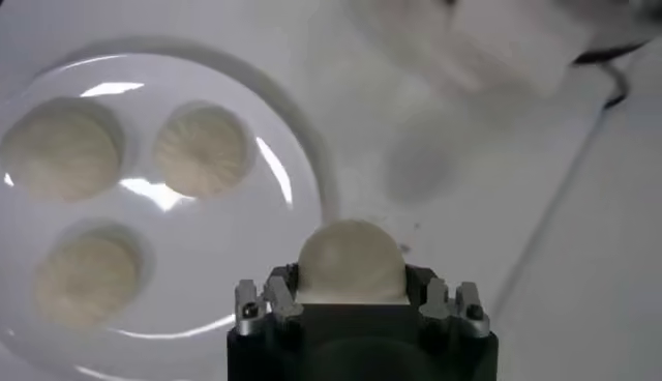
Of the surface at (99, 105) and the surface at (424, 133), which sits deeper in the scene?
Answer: surface at (424, 133)
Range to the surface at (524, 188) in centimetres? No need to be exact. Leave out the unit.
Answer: 48
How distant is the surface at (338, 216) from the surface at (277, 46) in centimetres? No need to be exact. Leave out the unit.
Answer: 21
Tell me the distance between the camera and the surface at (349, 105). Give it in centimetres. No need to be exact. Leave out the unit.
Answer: 41
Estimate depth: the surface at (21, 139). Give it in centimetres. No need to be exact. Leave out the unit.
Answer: 31
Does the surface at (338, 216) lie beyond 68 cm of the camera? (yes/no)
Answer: No.
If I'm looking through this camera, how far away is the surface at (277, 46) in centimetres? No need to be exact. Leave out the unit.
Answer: 38
